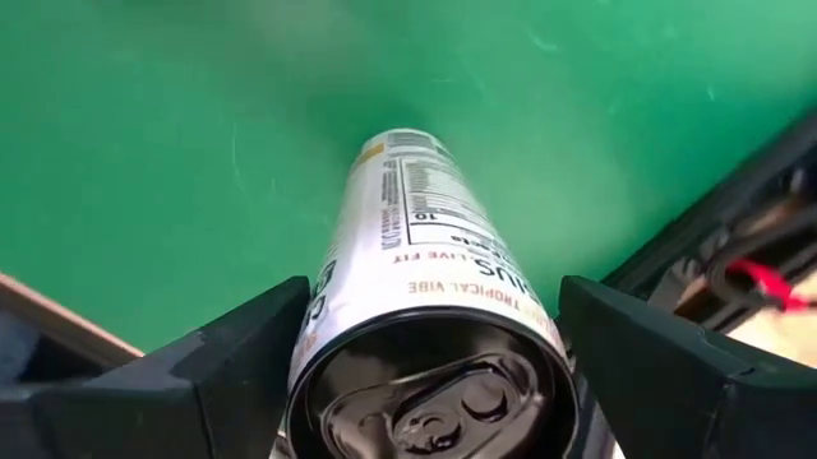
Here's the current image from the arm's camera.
Input: From the wrist cam's point of view, where is the can at (421, 281) relative to the gripper's aim, horizontally and vertically? No need to be exact.
Output: 8 millimeters left, 20 millimeters up
